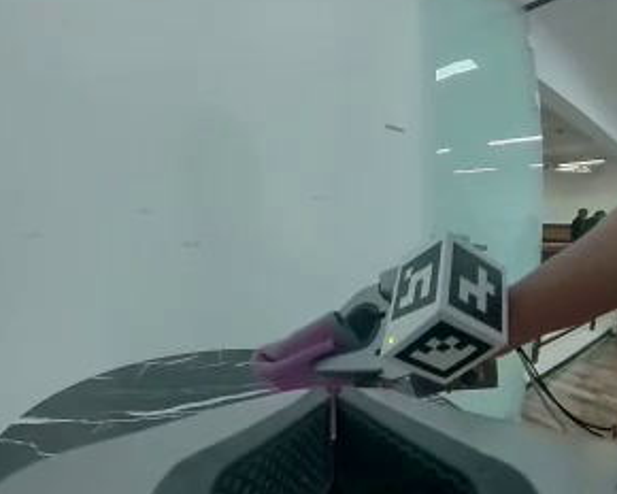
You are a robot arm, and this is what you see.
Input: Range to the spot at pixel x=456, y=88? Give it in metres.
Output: 1.056 m
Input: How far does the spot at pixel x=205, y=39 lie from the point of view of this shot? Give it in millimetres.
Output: 761 mm
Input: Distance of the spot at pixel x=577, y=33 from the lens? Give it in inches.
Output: 55.2 in
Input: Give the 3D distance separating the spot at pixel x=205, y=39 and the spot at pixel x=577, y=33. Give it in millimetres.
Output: 2238 mm
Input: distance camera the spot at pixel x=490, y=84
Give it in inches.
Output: 43.9 in
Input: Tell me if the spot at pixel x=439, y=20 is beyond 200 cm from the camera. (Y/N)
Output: N
